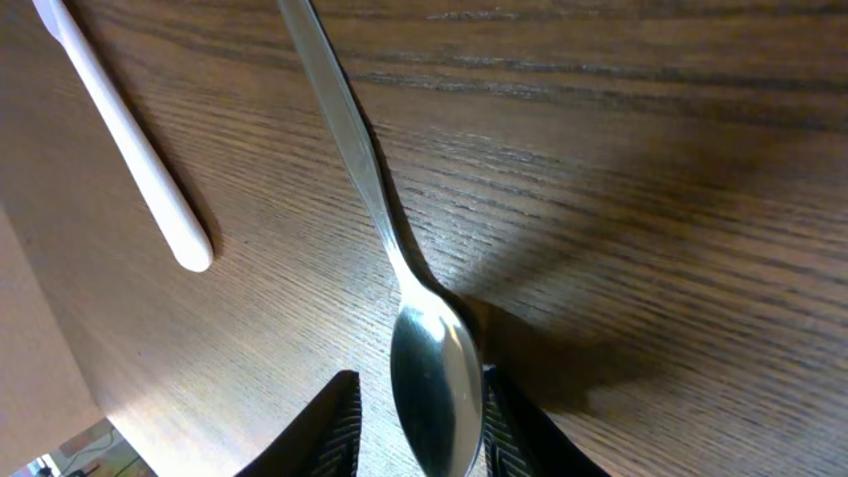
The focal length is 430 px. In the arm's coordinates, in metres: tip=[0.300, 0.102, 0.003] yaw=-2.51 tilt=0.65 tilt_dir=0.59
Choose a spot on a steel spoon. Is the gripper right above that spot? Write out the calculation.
Steel spoon: pixel (437, 370)
Spot straight below the gripper: (433, 380)
Offset right in the picture ≈ 0.001 m
Offset up in the picture ≈ 0.003 m
Picture right, in the arm's axes = (cos(yaw), sin(yaw)) = (cos(-2.51), sin(-2.51)) = (-0.807, -0.590)
Picture up, in the arm's axes = (-sin(yaw), cos(yaw)) = (0.590, -0.807)
Move = offset right × picture right + offset up × picture up = 0.001 × (-0.807, -0.590) + 0.003 × (0.590, -0.807) = (0.001, -0.003) m
New position = tip + move = (0.300, 0.102) + (0.001, -0.003) = (0.301, 0.099) m
Distance to move = √(0.001² + (-0.003)²) = 0.003 m
Lined up (within 0.02 m)? 0.003 < 0.02, so yes
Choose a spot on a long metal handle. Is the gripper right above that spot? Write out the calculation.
Long metal handle: pixel (339, 110)
Spot straight below the gripper: (433, 380)
Offset right in the picture ≈ -0.028 m
Offset up in the picture ≈ 0.056 m
Picture right, in the arm's axes = (cos(yaw), sin(yaw)) = (cos(-2.51), sin(-2.51)) = (-0.807, -0.590)
Picture up, in the arm's axes = (-sin(yaw), cos(yaw)) = (0.590, -0.807)
Move = offset right × picture right + offset up × picture up = -0.028 × (-0.807, -0.590) + 0.056 × (0.590, -0.807) = (0.056, -0.029) m
New position = tip + move = (0.300, 0.102) + (0.056, -0.029) = (0.356, 0.073) m
Distance to move = √(0.056² + (-0.029)²) = 0.063 m
Lined up (within 0.02 m)? 0.063 ≥ 0.02, so no
